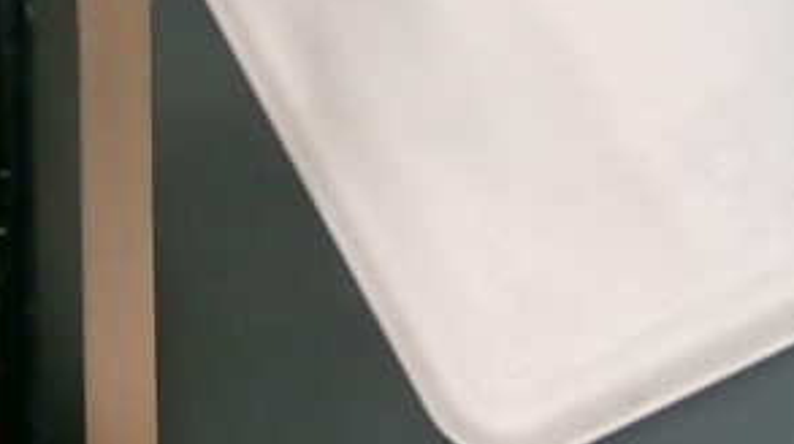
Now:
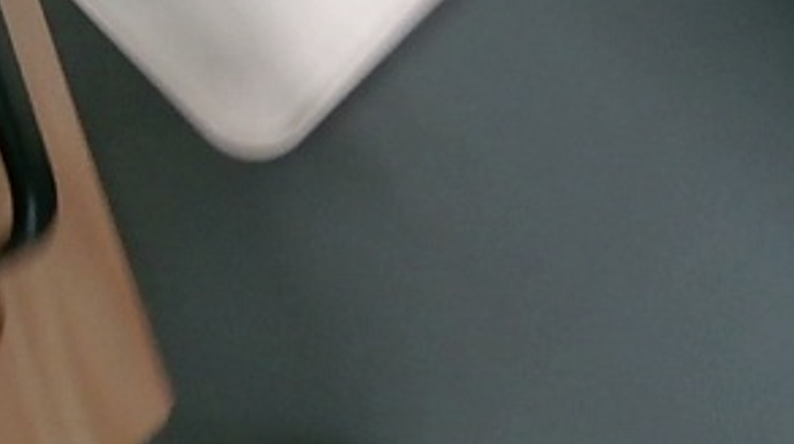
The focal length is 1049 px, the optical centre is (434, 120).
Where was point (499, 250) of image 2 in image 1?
out of view
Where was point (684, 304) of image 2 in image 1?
out of view
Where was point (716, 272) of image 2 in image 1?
out of view
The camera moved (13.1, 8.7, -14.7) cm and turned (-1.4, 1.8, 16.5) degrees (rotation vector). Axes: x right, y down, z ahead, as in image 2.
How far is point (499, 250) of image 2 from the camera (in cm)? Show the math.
In image 1: out of view, so can't triangulate
Estimated depth ≈ 53.0 cm
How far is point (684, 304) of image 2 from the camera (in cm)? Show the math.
In image 1: out of view, so can't triangulate
Estimated depth ≈ 52.1 cm
